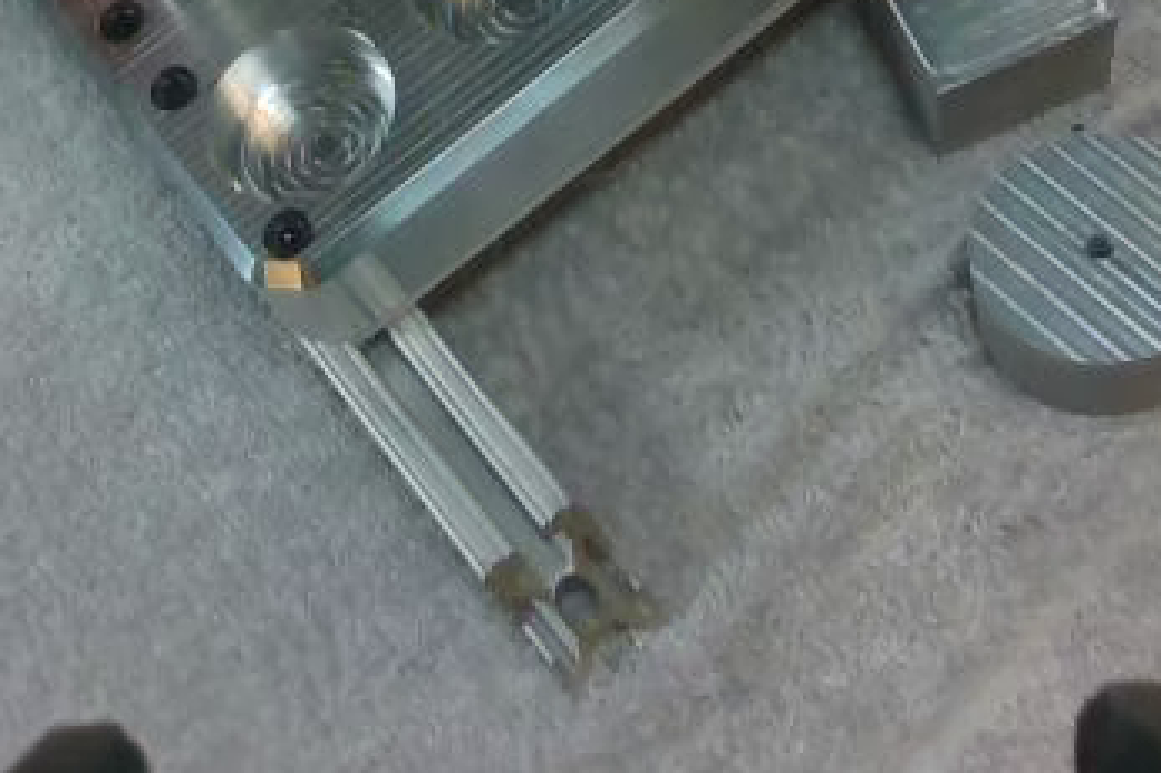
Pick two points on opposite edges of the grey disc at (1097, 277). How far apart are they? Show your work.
Actual span ≈ 5.4 cm
Endpoints: (1088, 413), (1107, 139)
Span in the image = √((1107 - 1088)² + (413 - 139)²) = 275 px
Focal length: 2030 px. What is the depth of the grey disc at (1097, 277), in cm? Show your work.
Distance from the camera = focal length · actual span / span in the image = 2030 · 5.4 / 275 = 39.9 cm
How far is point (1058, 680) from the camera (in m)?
0.391
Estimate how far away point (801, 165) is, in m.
0.448
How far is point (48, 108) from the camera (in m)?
0.501
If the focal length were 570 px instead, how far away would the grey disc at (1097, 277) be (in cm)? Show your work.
Distance from the camera = focal length · actual span / span in the image = 570 · 5.4 / 275 = 11.2 cm
